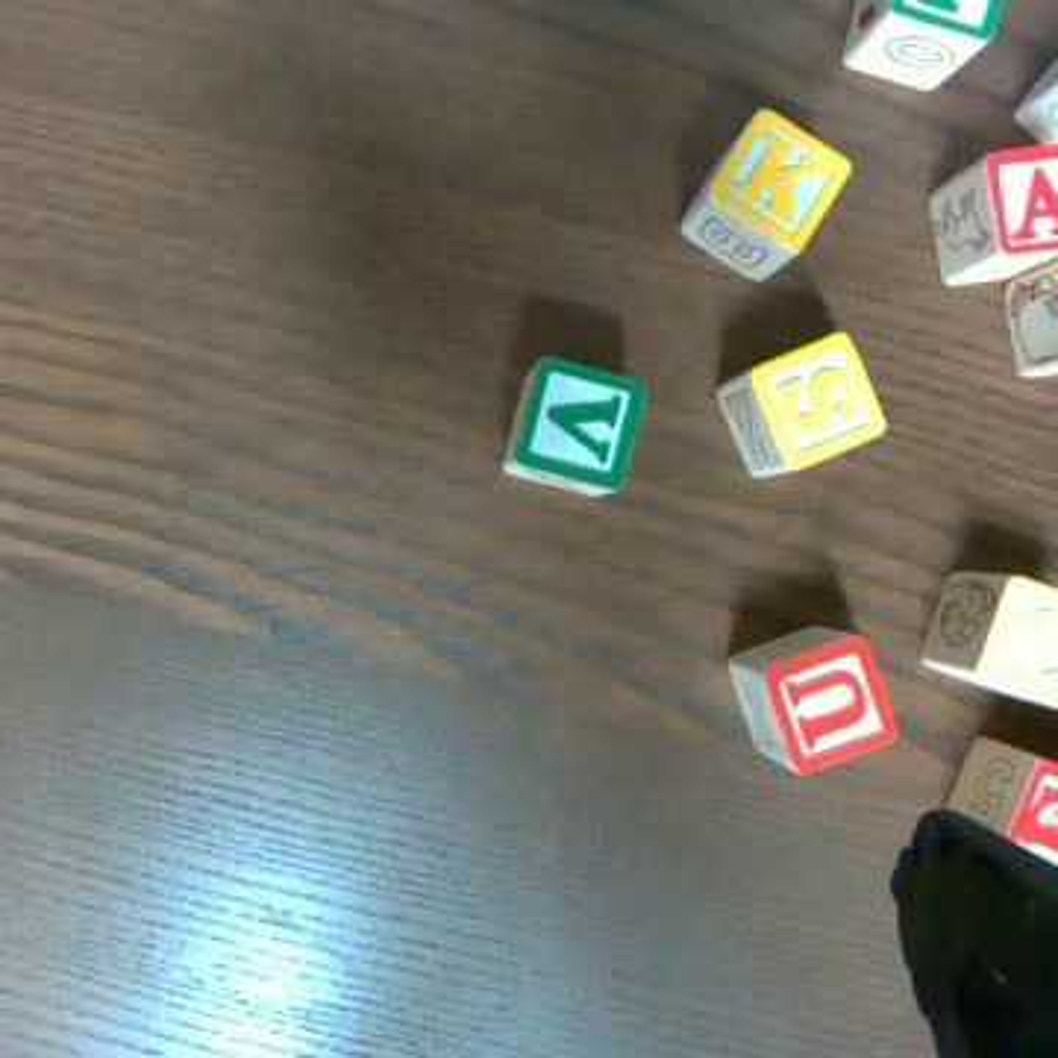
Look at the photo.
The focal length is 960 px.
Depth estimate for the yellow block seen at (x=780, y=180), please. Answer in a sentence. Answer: The yellow block seen at (x=780, y=180) is at a depth of 26.0cm.
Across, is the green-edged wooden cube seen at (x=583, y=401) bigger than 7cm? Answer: No.
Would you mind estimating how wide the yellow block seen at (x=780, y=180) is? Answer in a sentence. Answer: The yellow block seen at (x=780, y=180) has a width of 3.1cm.
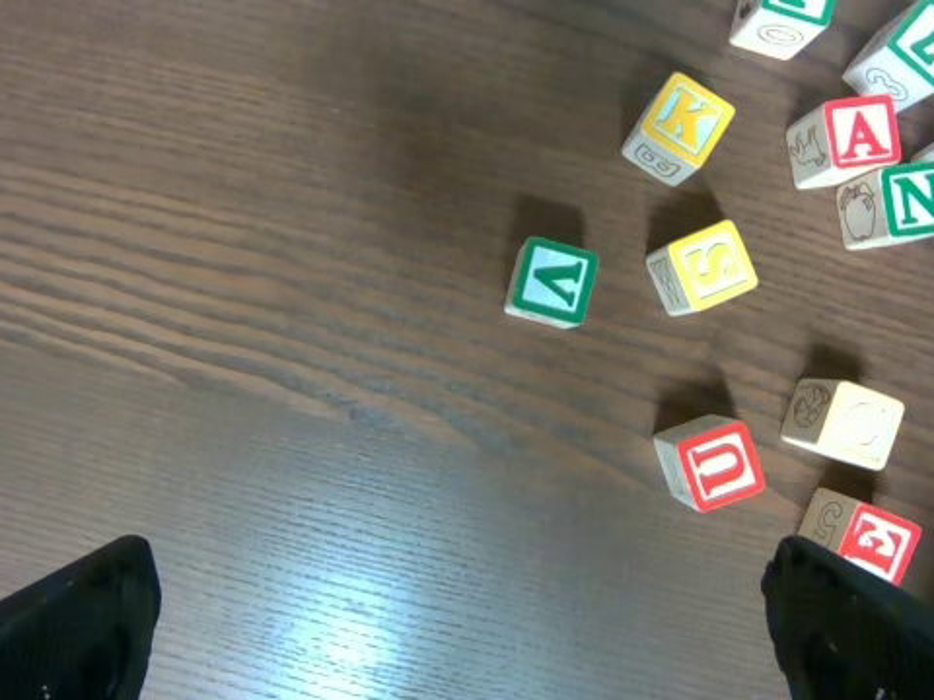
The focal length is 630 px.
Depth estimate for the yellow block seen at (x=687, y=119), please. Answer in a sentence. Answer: The yellow block seen at (x=687, y=119) is at a depth of 26.0cm.
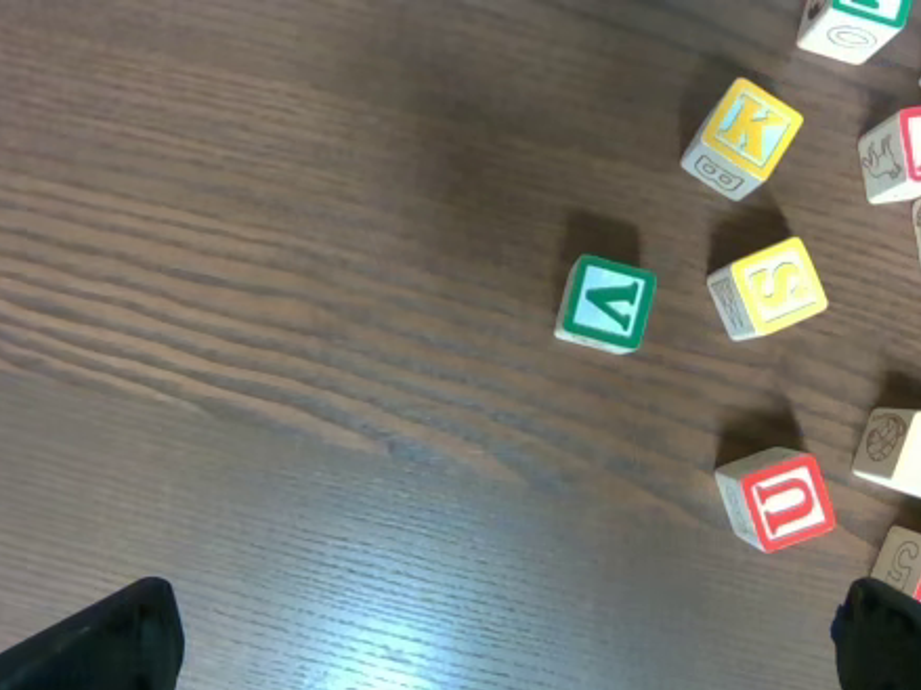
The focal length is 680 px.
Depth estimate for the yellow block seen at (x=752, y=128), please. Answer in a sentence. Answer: The yellow block seen at (x=752, y=128) is at a depth of 26.0cm.
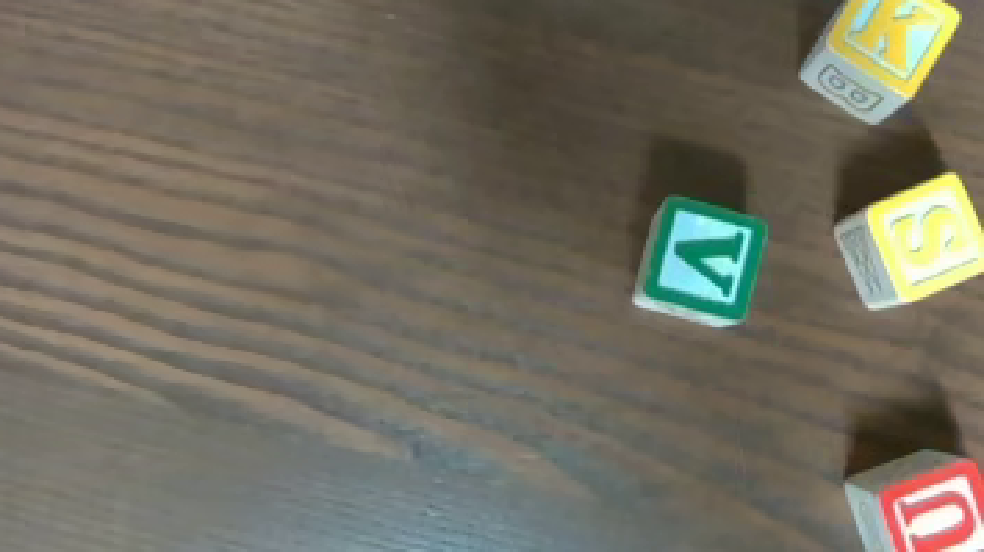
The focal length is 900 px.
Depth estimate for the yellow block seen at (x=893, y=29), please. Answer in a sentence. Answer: The yellow block seen at (x=893, y=29) is at a depth of 26.0cm.
